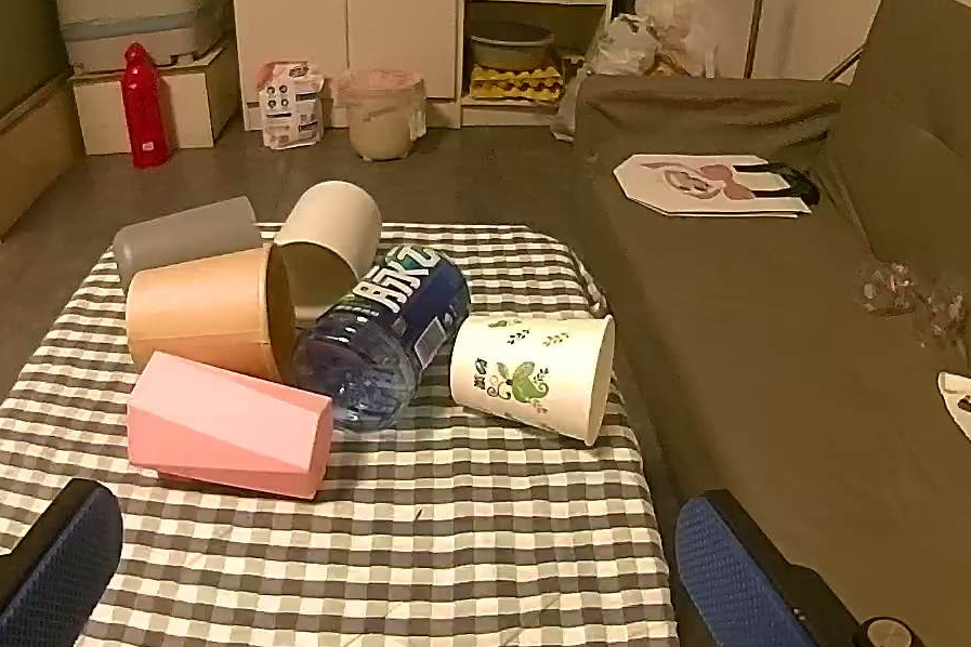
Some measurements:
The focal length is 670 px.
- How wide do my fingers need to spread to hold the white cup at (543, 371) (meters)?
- Approximately 0.058 m.
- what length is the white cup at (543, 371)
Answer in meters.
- 0.085 m end to end.
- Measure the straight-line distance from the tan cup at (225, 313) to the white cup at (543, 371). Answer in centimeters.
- They're about 17.3 cm apart.
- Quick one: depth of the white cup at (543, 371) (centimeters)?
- The camera is 33.7 cm from the white cup at (543, 371).
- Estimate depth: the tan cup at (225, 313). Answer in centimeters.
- It's 35.7 cm away.
